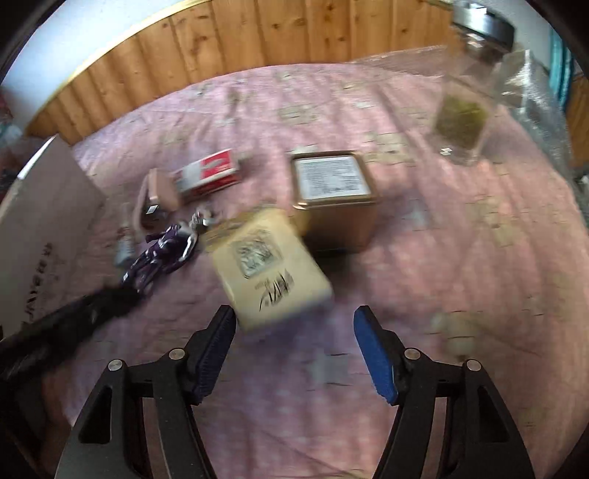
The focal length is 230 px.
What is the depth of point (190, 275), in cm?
15.1
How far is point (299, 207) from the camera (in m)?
0.112
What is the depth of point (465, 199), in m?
0.161
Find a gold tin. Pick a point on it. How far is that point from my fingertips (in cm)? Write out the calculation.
Where the fingertips would meet: at (296, 312), depth ≈ 12.9 cm
Gold tin: at (330, 221), depth ≈ 12.2 cm
Ahead = object depth - fingertip depth = 12.2 - 12.9 = -0.7 cm
Right of the fingertips ≈ 1.8 cm
Down from the fingertips ≈ -5.2 cm
Distance = √(ahead² + right² + down²) = √((-0.7)² + 1.8² + (-5.2)²) = 5.5 cm
